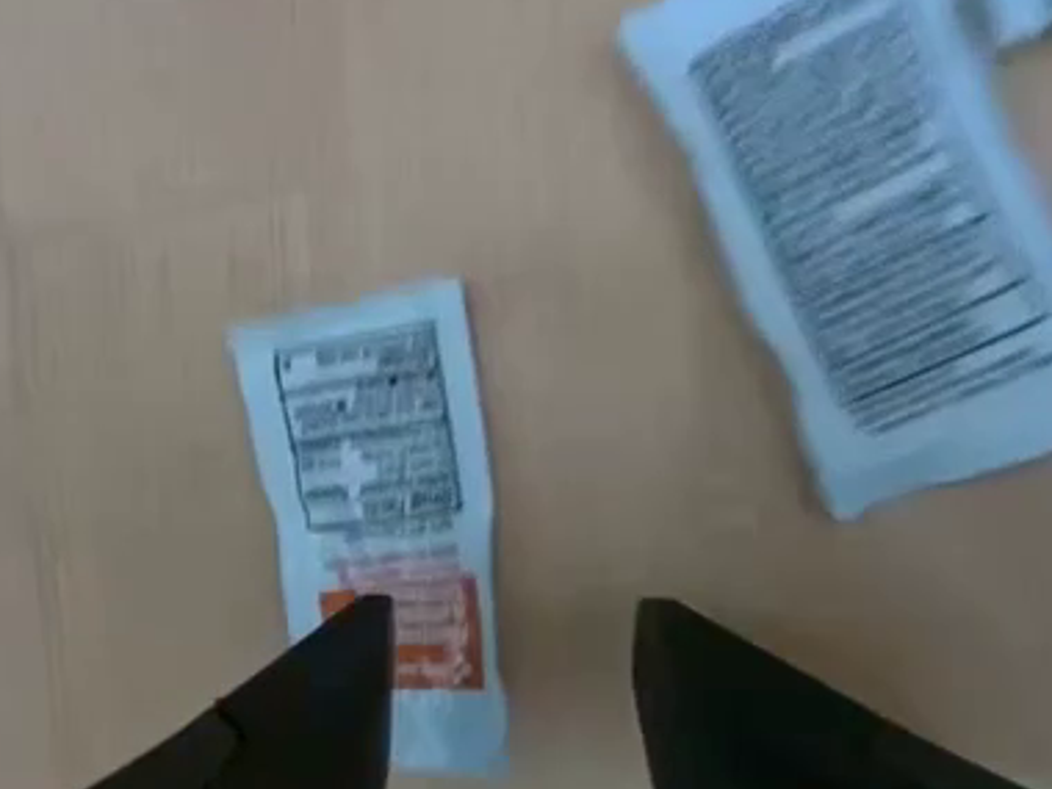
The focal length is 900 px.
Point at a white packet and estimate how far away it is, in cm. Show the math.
Pixel: (358, 383)
Edge pixels: (344, 306), (437, 770)
Span in the image = √((437 − 344)² + (770 − 306)²) = 473 px
Actual span ≈ 6.5 cm
Distance from the camera = focal length × actual span / span in the image = 900 × 6.5 / 473 = 12.4 cm
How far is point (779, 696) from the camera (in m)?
0.078
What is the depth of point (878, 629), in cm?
11.0
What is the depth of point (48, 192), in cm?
12.8
